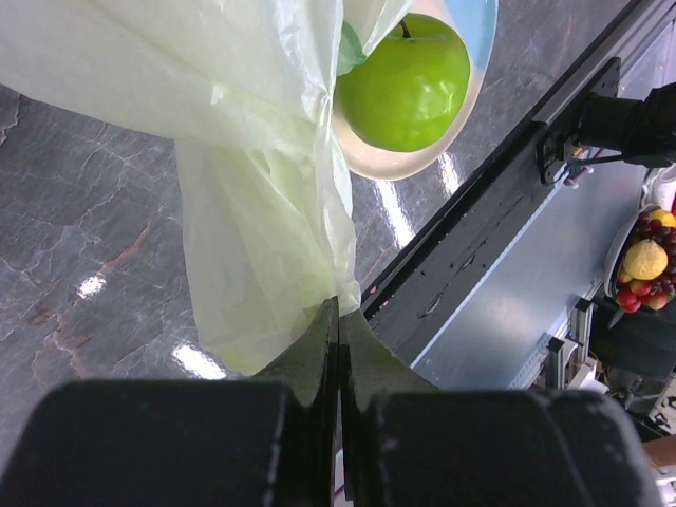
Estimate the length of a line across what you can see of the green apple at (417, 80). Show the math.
Actual size: about 7.8 cm
Opposite edges: (358, 135), (462, 41)
Size in pixels = sqrt((462 - 358)^2 + (135 - 41)^2) = 140 px
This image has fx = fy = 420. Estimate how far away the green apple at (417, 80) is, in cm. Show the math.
Depth = focal length * actual size / size in pixels = 420 * 7.8 / 140 = 23.4 cm
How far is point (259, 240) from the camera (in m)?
0.151
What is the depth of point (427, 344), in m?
0.499
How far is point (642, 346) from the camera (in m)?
2.586
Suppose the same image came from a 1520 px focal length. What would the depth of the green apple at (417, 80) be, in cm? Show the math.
Depth = focal length * actual size / size in pixels = 1520 * 7.8 / 140 = 84.7 cm
